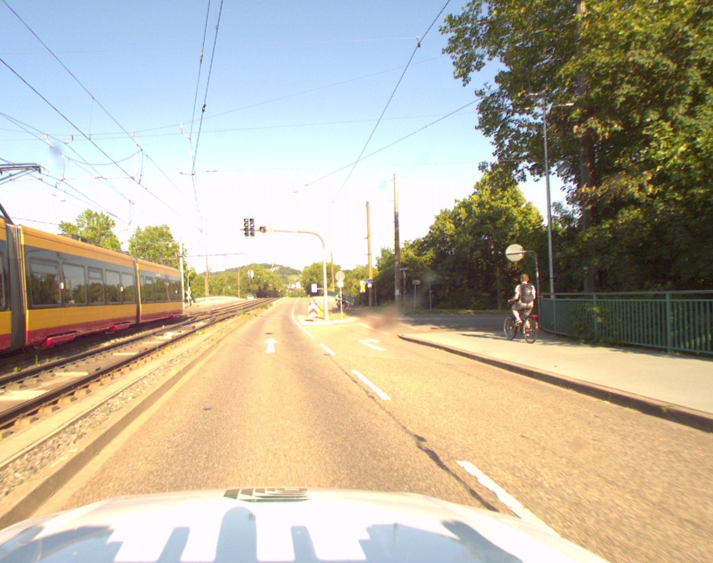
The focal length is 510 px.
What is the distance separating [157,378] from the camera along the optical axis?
27.0ft

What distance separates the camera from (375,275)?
61479 mm

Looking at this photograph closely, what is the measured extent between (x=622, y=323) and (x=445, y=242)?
38806 millimetres

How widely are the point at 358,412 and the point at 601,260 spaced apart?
35.8ft

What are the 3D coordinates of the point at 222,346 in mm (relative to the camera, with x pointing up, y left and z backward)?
(-2021, 4269, -15418)

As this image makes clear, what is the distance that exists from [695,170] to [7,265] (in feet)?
54.2

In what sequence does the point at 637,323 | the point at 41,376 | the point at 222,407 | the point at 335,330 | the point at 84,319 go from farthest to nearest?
1. the point at 335,330
2. the point at 84,319
3. the point at 637,323
4. the point at 41,376
5. the point at 222,407

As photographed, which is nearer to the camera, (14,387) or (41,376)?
(14,387)

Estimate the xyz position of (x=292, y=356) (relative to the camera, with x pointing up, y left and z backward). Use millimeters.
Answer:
(-1900, 1711, -12873)

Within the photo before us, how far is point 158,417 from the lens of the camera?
623cm

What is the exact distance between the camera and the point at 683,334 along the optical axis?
12.0m

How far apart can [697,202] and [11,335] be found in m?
17.3

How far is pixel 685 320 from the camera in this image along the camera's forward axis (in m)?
14.8

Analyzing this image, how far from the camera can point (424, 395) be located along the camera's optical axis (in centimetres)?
799

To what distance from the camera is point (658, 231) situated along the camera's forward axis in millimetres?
15782

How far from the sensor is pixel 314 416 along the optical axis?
21.0 feet

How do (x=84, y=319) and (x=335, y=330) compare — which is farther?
(x=335, y=330)

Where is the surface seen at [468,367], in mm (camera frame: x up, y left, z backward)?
(-1761, -2167, -11132)

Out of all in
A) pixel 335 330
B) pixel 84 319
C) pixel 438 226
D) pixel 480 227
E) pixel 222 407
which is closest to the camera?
pixel 222 407

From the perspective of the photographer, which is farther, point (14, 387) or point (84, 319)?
point (84, 319)

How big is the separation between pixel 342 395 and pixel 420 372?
282cm

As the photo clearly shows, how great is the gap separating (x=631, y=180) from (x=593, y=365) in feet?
21.3

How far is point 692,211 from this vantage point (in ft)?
49.9
